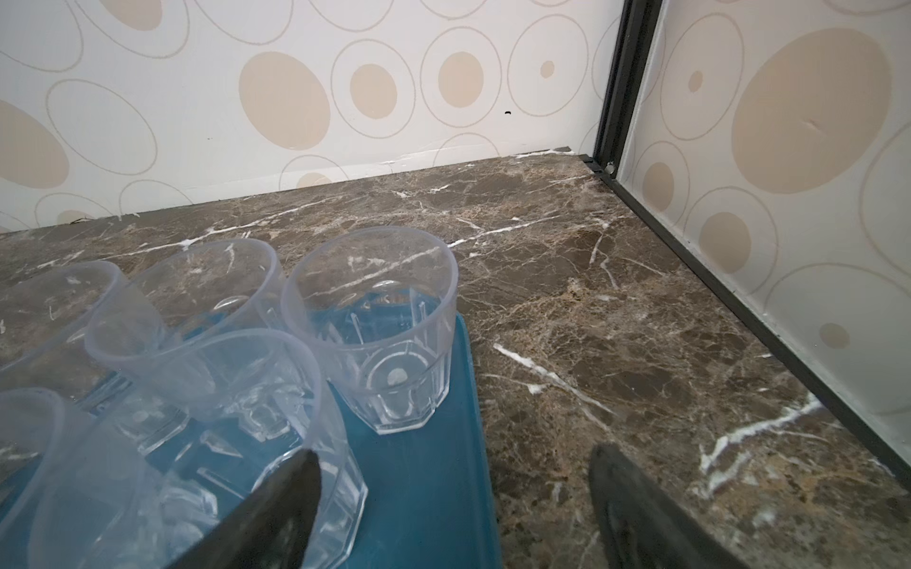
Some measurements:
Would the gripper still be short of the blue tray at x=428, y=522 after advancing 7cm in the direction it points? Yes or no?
No.
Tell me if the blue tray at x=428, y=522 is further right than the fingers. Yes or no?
No.
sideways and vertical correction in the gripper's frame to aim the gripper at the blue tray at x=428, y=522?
1.3cm left and 8.5cm down.
